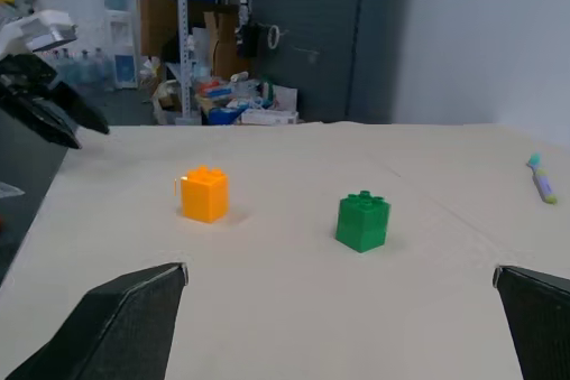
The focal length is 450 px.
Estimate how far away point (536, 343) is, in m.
0.083
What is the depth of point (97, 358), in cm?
6.2
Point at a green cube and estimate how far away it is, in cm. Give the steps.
Pixel: (362, 219)
Edges: (358, 251), (367, 190)
Apparent size = sqrt((367 - 358)**2 + (251 - 190)**2) = 62 px
Real size ~ 5.2 cm
Depth = focal length * real size / apparent size = 450 * 5.2 / 62 = 37.7 cm
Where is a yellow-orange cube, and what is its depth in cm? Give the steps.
Pixel: (203, 187)
Edges: (204, 166), (204, 221)
Apparent size = 221 - 166 = 55 px
Real size ~ 4.9 cm
Depth = focal length * real size / apparent size = 450 * 4.9 / 55 = 40.1 cm
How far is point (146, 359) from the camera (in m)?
0.078
